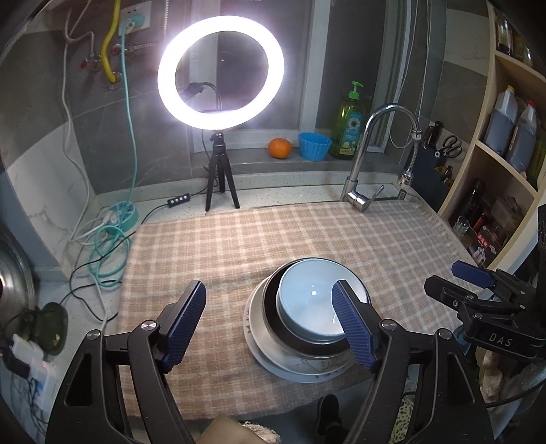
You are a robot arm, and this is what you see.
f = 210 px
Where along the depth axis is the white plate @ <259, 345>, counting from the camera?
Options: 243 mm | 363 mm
243 mm
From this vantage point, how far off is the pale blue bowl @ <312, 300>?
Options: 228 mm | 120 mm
228 mm
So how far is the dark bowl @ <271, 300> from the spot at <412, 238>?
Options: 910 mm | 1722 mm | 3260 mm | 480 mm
480 mm
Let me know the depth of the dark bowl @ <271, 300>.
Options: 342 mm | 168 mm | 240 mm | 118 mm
240 mm
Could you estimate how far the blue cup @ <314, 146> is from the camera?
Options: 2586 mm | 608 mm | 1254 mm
608 mm
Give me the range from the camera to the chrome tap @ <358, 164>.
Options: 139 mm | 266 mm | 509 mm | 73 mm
509 mm
